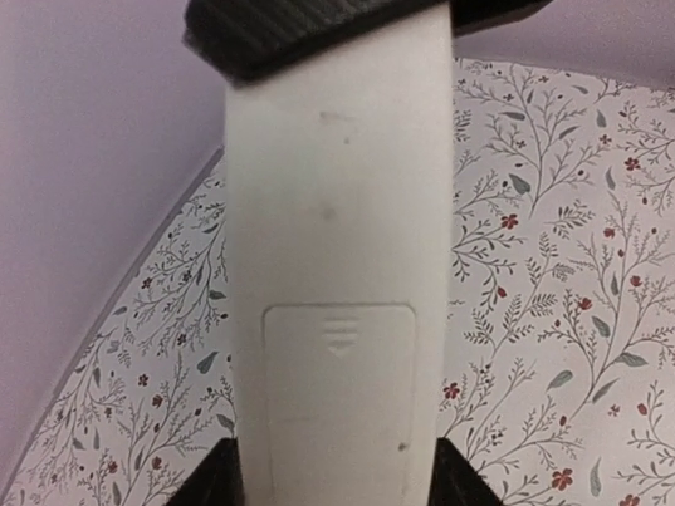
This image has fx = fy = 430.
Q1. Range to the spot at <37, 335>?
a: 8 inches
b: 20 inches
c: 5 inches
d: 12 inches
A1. b

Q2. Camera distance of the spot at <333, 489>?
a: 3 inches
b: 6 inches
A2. a

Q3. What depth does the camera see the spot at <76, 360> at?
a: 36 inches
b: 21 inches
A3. b

